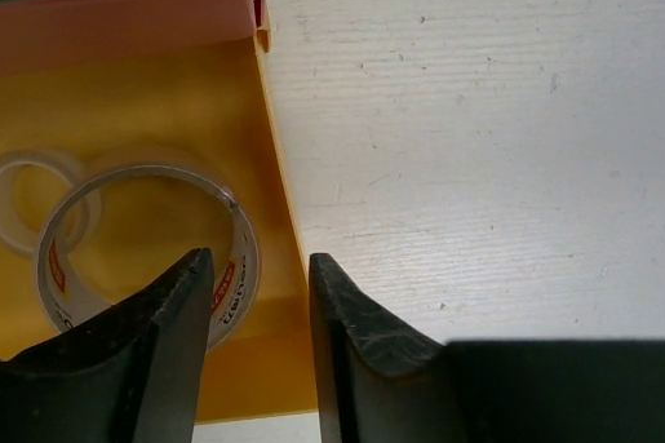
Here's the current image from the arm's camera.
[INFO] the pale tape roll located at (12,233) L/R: Left.
